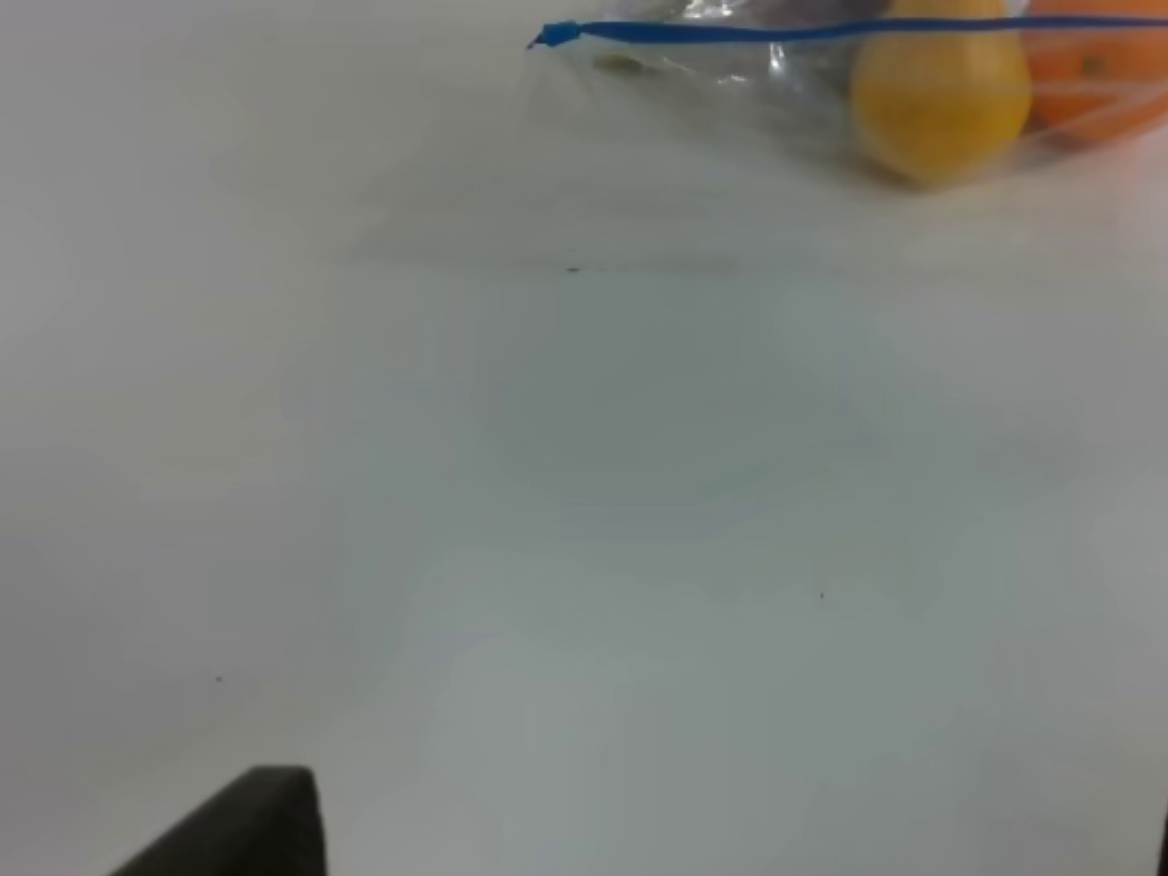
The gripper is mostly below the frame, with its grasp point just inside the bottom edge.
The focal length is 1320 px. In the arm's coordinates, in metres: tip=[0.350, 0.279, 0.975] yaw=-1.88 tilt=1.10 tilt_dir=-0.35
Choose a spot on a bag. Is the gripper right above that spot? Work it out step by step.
Bag: at (939, 66)
Spot straight below the gripper: below the picture
Offset right in the picture ≈ 0.087 m
Offset up in the picture ≈ 0.353 m
Picture right, in the arm's axes = (cos(yaw), sin(yaw)) = (cos(-1.88), sin(-1.88)) = (-0.304, -0.953)
Picture up, in the arm's axes = (-sin(yaw), cos(yaw)) = (0.953, -0.304)
Move = offset right × picture right + offset up × picture up = 0.087 × (-0.304, -0.953) + 0.353 × (0.953, -0.304) = (0.310, -0.190) m
New position = tip + move = (0.350, 0.279) + (0.310, -0.190) = (0.660, 0.089) m
Length of the move = √(0.310² + (-0.190)²) = 0.364 m
Lined up (within 0.02 m)? 0.364 ≥ 0.02, so no
